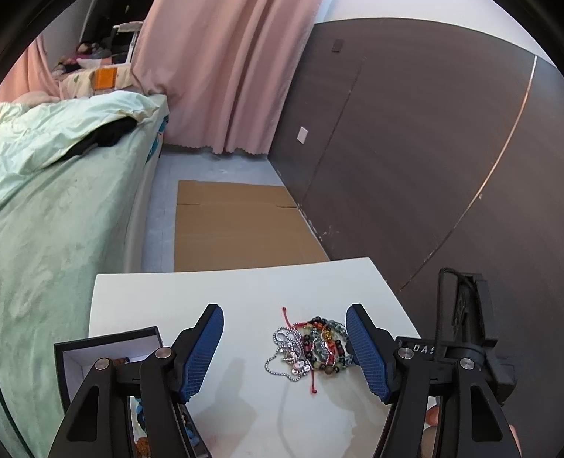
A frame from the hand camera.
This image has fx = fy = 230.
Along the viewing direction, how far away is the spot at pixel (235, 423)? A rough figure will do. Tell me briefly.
Close to 15 cm.
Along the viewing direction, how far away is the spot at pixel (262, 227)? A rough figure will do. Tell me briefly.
Close to 109 cm.
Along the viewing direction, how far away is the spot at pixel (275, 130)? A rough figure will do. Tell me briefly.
Close to 157 cm.
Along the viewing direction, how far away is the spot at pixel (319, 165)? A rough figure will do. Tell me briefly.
Close to 114 cm.
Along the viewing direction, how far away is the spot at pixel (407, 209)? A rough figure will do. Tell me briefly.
Close to 68 cm.
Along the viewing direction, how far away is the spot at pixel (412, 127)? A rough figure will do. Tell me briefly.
Close to 64 cm.
